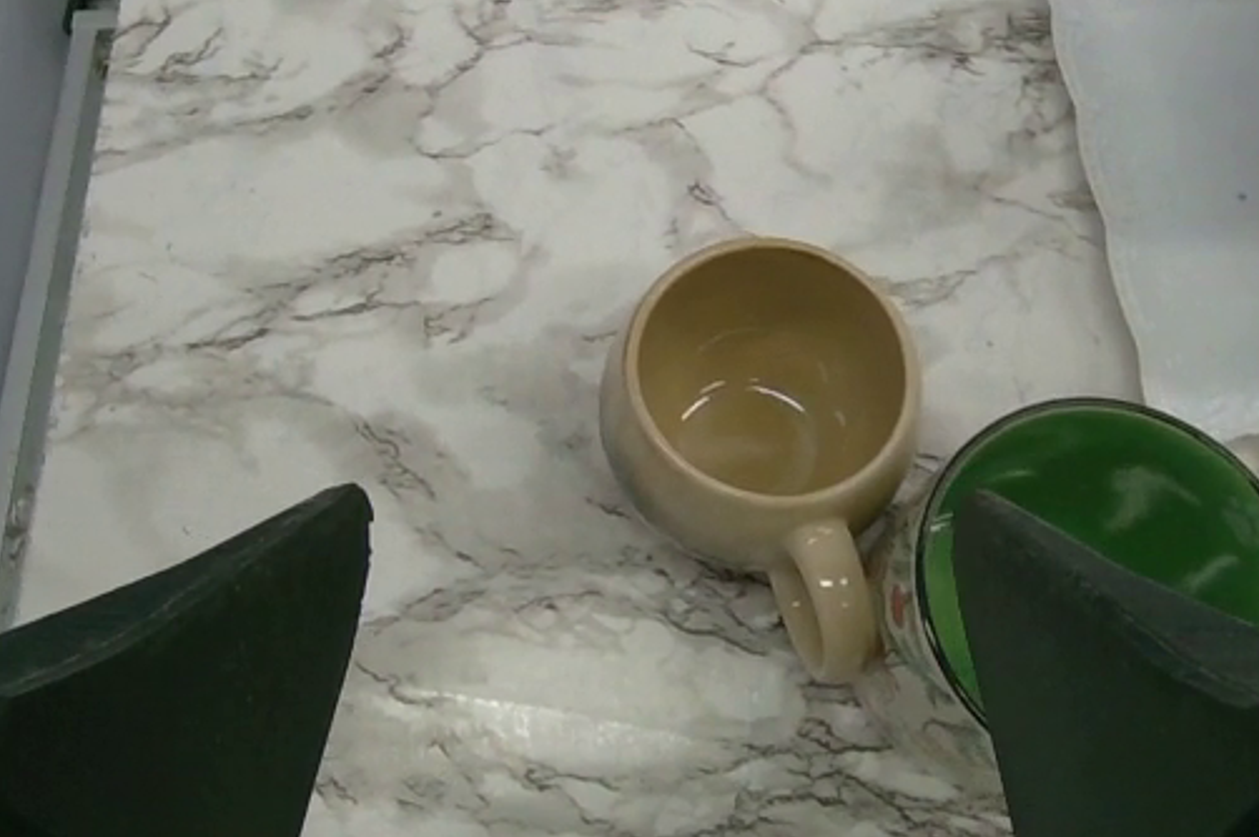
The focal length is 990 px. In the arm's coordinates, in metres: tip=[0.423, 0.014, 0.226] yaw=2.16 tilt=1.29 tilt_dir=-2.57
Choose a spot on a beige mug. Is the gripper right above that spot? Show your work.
Beige mug: pixel (758, 389)
Going straight down, the gripper lands at: (657, 682)
Error right in the image ≈ 0.035 m
Error up in the image ≈ 0.101 m
Image right, in the arm's axes = (cos(yaw), sin(yaw)) = (cos(2.16), sin(2.16)) = (-0.556, 0.831)
Image up, in the arm's axes = (-sin(yaw), cos(yaw)) = (-0.831, -0.556)
Move = error right × image right + error up × image up = 0.035 × (-0.556, 0.831) + 0.101 × (-0.831, -0.556) = (-0.103, -0.027) m
Target = tip + move = (0.423, 0.014) + (-0.103, -0.027) = (0.320, -0.013) m
Distance to move = √((-0.103)² + (-0.027)²) = 0.106 m
Lined up (within 0.02 m)? 0.106 ≥ 0.02, so no
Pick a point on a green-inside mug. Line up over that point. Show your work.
Green-inside mug: pixel (1132, 482)
Going straight down, the gripper lands at: (657, 682)
Error right in the image ≈ 0.135 m
Error up in the image ≈ 0.045 m
Image right, in the arm's axes = (cos(yaw), sin(yaw)) = (cos(2.16), sin(2.16)) = (-0.556, 0.831)
Image up, in the arm's axes = (-sin(yaw), cos(yaw)) = (-0.831, -0.556)
Move = error right × image right + error up × image up = 0.135 × (-0.556, 0.831) + 0.045 × (-0.831, -0.556) = (-0.112, 0.087) m
Target = tip + move = (0.423, 0.014) + (-0.112, 0.087) = (0.311, 0.101) m
Distance to move = √((-0.112)² + 0.087²) = 0.142 m
Already lined up (within 0.02 m)? 0.142 ≥ 0.02, so no
